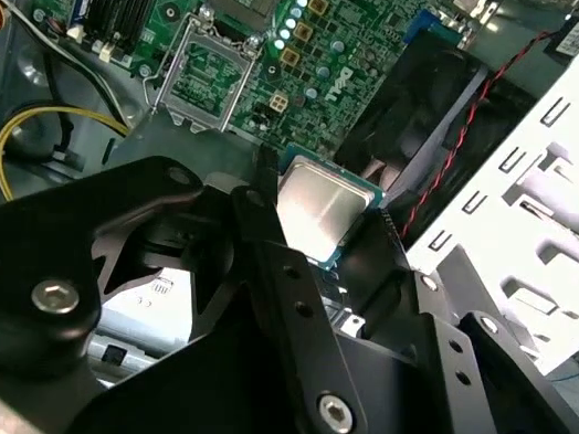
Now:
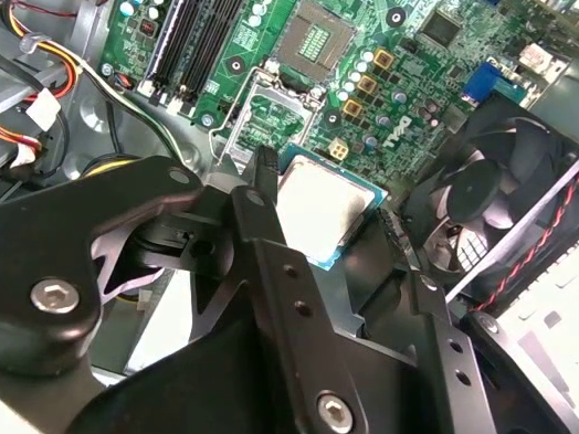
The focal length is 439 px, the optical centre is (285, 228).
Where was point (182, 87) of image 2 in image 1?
[116, 34]
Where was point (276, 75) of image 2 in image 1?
[211, 22]
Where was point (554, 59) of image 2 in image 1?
[488, 1]
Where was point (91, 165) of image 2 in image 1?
[20, 108]
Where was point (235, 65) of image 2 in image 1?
[170, 12]
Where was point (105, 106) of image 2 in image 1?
[43, 57]
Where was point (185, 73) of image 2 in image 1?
[118, 19]
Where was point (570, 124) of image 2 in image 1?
[495, 59]
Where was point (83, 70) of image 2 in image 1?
[12, 13]
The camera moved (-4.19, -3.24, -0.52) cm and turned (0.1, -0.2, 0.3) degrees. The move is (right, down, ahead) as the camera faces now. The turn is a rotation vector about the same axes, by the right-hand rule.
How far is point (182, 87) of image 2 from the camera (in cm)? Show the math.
Match in image 1: (116, 34)
Lens distortion: small
Without the rotation = (116, 34) rotated by (-0.1, 0.2, -0.3) degrees = (117, 36)
Parallax in x = 117 - 182 = -65 px
Pixels from centre = 117 - 285 = -168 px
Depth = (focal length * move right - pixels from centre * move ahead) / parallax = (439 * (-4.19) - (-168) * (-0.52)) / (-65) = (-1839.41 - 87.36) / (-65) = -1926.77 / (-65) = 29.6 cm
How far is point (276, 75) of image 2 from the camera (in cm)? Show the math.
Match in image 1: (211, 22)
Lens distortion: small
Without the rotation = (211, 22) rotated by (-0.1, 0.2, -0.3) degrees = (212, 23)
Parallax in x = 212 - 276 = -64 px
Pixels from centre = 212 - 285 = -73 px
Depth = (focal length * move right - pixels from centre * move ahead) / parallax = (439 * (-4.19) - (-73) * (-0.52)) / (-64) = (-1839.41 - 37.96) / (-64) = -1877.37 / (-64) = 29.3 cm
